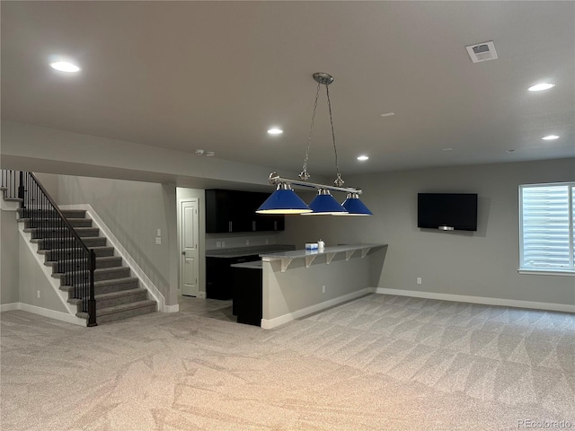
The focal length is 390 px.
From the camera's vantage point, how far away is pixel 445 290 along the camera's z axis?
24.8 ft

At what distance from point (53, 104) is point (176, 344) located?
298cm

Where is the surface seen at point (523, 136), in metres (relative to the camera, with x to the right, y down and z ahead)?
(2.92, -0.97, 4.86)

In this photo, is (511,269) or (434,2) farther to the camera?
(511,269)

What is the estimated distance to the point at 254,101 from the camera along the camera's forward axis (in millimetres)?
3420

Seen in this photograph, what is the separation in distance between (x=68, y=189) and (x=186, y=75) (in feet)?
23.7

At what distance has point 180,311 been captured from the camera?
22.1ft

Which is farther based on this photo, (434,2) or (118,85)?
(118,85)

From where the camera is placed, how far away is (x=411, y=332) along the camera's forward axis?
5.27 metres

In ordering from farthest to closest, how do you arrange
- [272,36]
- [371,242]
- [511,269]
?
1. [371,242]
2. [511,269]
3. [272,36]

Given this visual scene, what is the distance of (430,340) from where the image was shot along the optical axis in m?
4.90

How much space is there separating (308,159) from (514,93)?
3468mm

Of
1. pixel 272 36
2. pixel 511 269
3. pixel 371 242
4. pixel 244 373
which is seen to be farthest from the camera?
pixel 371 242

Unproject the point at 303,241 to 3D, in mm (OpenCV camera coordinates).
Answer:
(377, 614, 9398)

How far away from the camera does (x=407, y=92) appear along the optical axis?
3.22m

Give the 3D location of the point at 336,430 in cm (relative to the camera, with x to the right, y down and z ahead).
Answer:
(35, 155, 282)

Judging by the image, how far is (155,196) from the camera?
6.89 m

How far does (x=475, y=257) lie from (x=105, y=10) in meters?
7.10

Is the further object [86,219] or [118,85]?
[86,219]

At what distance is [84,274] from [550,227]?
7.87m

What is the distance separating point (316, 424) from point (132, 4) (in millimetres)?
2926

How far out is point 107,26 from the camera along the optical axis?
83.1 inches

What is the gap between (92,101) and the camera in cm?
337
